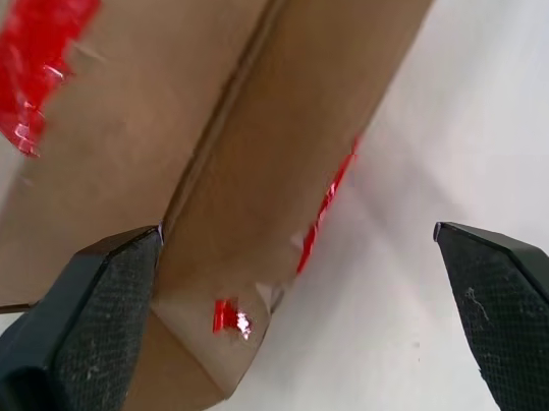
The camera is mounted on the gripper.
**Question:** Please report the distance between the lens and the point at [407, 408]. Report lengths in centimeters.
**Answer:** The point at [407, 408] sits about 12.3 centimeters away.

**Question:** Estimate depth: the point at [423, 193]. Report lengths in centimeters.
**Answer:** The camera is 12.7 centimeters from the point at [423, 193].

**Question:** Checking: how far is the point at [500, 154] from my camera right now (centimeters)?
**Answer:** 11.7 centimeters.

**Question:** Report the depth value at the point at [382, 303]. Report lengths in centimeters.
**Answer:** Somewhere near 13.0 centimeters.

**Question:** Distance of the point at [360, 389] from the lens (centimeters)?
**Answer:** About 13.1 centimeters from the camera.

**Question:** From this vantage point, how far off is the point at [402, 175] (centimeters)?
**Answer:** 13.0 centimeters or so.

